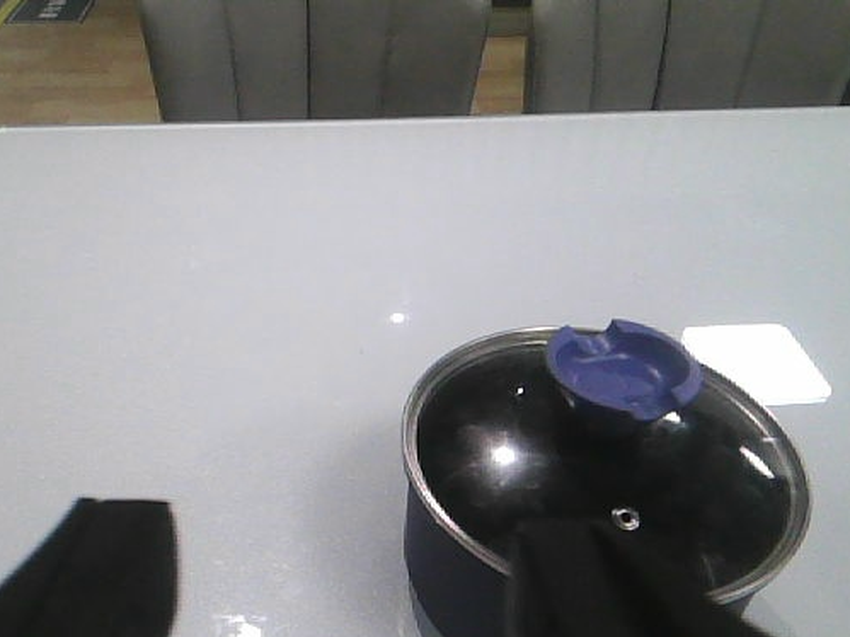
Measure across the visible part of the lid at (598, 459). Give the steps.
True size ~ 17.0 cm
Edges: (404, 435), (806, 486)
Size in pixels = sqrt((806 - 404)**2 + (486 - 435)**2) = 405 px
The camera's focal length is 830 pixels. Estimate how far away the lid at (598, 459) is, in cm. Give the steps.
Depth = focal length * true size / size in pixels = 830 * 17.0 / 405 = 34.8 cm
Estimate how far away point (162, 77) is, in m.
1.17
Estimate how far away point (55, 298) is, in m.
0.61
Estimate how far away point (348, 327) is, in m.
0.59
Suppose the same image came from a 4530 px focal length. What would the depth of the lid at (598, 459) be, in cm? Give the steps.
Depth = focal length * true size / size in pixels = 4530 * 17.0 / 405 = 190.1 cm
